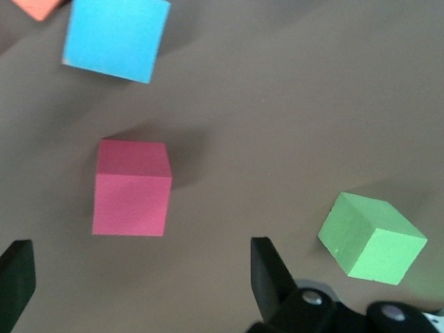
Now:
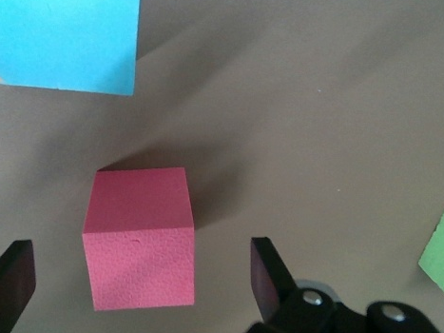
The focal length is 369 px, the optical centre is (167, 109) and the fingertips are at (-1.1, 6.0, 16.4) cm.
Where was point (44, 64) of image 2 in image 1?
[97, 56]
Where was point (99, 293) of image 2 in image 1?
[98, 220]
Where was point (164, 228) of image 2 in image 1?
[152, 176]
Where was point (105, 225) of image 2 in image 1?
[111, 171]
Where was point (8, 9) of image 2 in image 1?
[82, 20]
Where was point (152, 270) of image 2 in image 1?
[139, 206]
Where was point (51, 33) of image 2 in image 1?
[105, 38]
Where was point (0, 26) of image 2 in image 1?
[75, 29]
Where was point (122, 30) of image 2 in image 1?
[148, 43]
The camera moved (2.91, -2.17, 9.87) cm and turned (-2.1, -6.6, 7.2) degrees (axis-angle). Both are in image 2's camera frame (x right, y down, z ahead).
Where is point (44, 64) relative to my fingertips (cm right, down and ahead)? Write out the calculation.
Same point in image 1: (97, 56)
Lens distortion: small
Corrected for the turn = (97, 56) rotated by (2.1, 6.6, -7.2) degrees = (133, 50)
Disparity in x = 133 - 44 = 89 px
Pixels from centre = 133 - 167 = -34 px
Depth = (focal length · move right - pixels from centre · move ahead) / disparity = (369 · 2.91 - (-34) · 9.87) / 89 = (1073.79 - (-335.58)) / 89 = 1409.37 / 89 = 15.8 cm
Right of the camera = (x - centre x) · depth / focal length = (44 - 167) · 15.8 / 369 = -5.3 cm
Down from the camera = (y - centre y) · depth / focal length = (64 - 109) · 15.8 / 369 = -1.9 cm
Offset = (right, down, depth) - fingertips = (-5.3, -1.9, 15.8) - (-1.1, 6.0, 16.4) = (-4.2, -7.9, -0.6) cm
Between the fingers? no
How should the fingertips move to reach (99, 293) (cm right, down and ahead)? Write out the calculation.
Same point in image 1: (98, 220)
Lens distortion: small
Corrected for the turn = (98, 220) rotated by (2.1, 6.6, -7.2) degrees = (155, 209)
Disparity in y = 209 - 293 = -84 px
Pixels from centre = 209 - 109 = 100 px
Depth = (focal length · move down - pixels from centre · move ahead) / disparity = (369 · (-2.17) - 100 · 9.87) / (-84) = (-800.73 - 987) / (-84) = -1787.73 / (-84) = 21.3 cm
Right of the camera = (x - centre x) · depth / focal length = (99 - 167) · 21.3 / 369 = -3.9 cm
Down from the camera = (y - centre y) · depth / focal length = (293 - 109) · 21.3 / 369 = 10.6 cm
Offset = (right, down, depth) - fingertips = (-3.9, 10.6, 21.3) - (-1.1, 6.0, 16.4) = (-2.8, 4.6, 4.9) cm
Between the fingers? no
